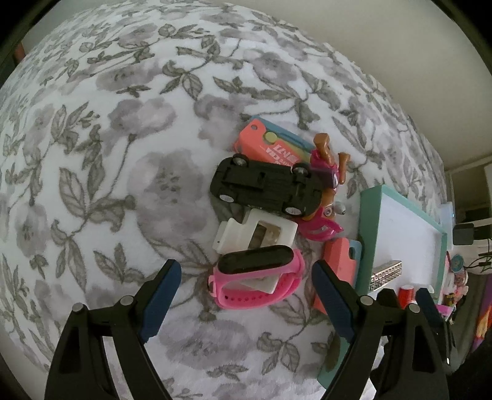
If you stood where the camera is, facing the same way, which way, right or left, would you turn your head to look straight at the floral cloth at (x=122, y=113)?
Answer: left
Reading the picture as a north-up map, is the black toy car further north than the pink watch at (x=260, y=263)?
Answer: yes
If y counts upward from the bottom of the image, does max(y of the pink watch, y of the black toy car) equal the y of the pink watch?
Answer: no
